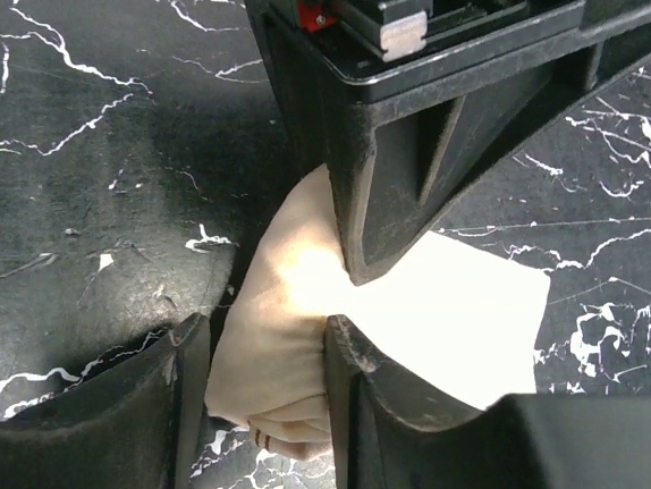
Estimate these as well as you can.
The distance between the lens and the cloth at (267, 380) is 6.0 inches.
